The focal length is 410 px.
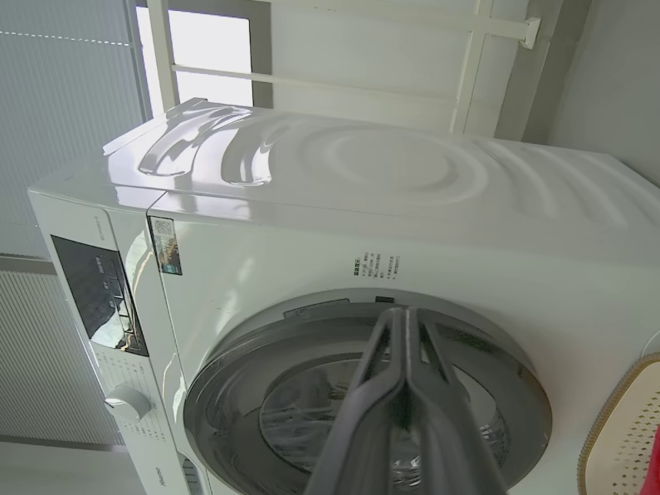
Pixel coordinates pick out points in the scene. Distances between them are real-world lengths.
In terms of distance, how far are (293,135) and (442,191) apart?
11.95 inches

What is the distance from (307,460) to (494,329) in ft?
1.248

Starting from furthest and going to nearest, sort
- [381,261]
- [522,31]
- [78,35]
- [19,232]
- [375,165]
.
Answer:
[19,232]
[78,35]
[522,31]
[375,165]
[381,261]

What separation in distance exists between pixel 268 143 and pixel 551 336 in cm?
50.9

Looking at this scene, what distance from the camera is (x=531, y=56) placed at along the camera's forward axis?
44.37 inches

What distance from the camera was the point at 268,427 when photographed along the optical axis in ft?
1.909

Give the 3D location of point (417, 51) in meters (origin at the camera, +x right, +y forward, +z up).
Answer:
(0.266, 1.277, 0.598)

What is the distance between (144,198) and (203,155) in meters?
0.156

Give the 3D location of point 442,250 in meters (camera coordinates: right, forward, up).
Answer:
(0.119, 0.424, -0.003)

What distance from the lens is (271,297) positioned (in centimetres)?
47.8

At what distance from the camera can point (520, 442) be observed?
49.4 cm

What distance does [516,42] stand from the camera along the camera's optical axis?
120.4 centimetres

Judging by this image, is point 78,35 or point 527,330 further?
point 78,35

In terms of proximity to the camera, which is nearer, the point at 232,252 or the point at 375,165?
the point at 232,252

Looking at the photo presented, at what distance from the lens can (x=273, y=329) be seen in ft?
1.460

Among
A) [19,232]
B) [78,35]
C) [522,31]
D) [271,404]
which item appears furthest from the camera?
[19,232]

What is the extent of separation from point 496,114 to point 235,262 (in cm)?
117.1

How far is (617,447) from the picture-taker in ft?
1.655

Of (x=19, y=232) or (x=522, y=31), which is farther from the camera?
(x=19, y=232)

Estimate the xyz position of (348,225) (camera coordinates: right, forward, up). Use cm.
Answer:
(1.9, 44.1, 2.3)

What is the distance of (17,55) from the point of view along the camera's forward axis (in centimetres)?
161.5

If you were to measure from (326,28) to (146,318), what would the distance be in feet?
3.583

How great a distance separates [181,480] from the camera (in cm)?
69.0
